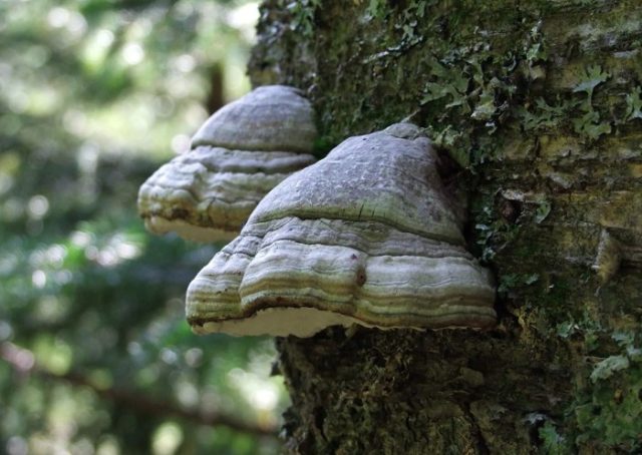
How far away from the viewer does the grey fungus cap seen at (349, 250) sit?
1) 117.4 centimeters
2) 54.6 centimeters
2
